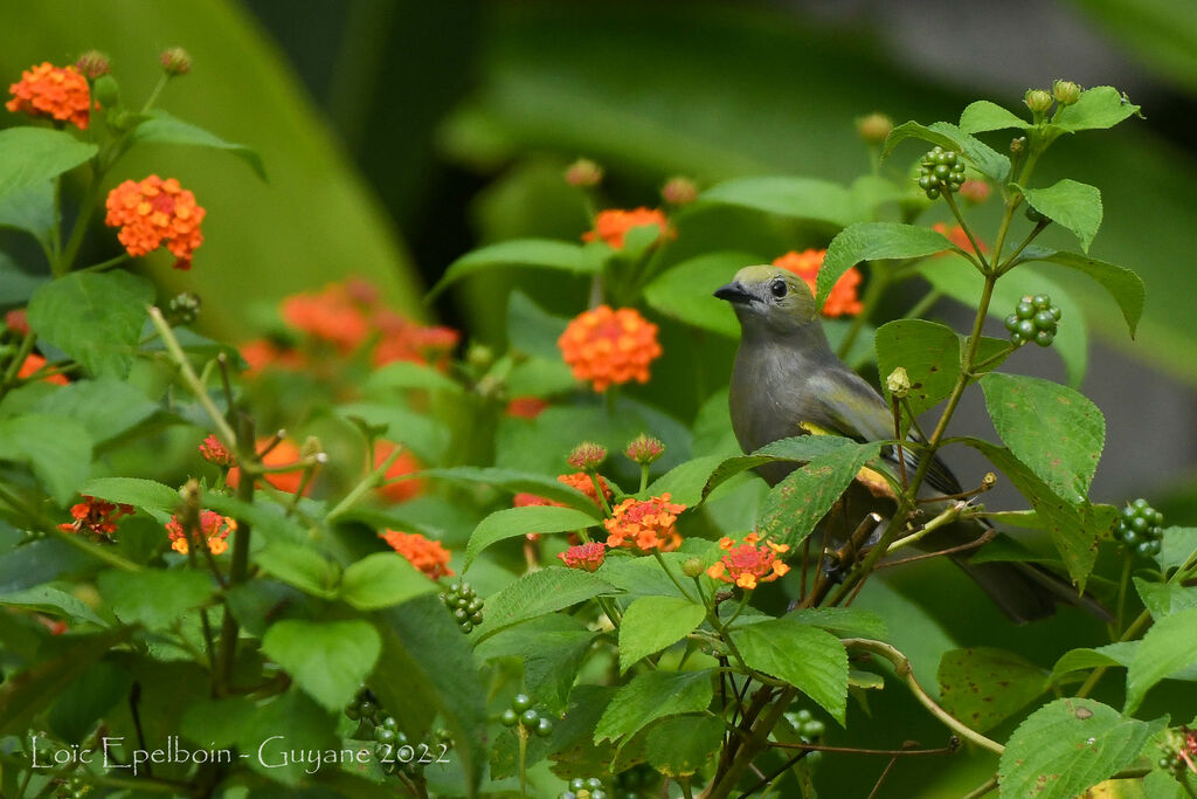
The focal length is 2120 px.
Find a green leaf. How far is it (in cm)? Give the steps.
Position in the image: (519, 257)
Edge pixels: (445, 269), (599, 261)
Size in the image = √((599 − 445)² + (269 − 261)²) = 154 px
Real size ≈ 5.4 cm
Distance from the camera = focal length × real size / size in the image = 2120 × 5.4 / 154 = 74.3 cm
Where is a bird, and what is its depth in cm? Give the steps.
Position in the image: (858, 412)
Edge pixels: (714, 294), (1106, 617)
Size in the image = √((1106 − 714)² + (617 − 294)²) = 508 px
Real size ≈ 18.1 cm
Distance from the camera = focal length × real size / size in the image = 2120 × 18.1 / 508 = 75.5 cm
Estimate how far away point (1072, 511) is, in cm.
55.0
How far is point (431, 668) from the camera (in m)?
0.501
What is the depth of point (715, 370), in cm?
96.0
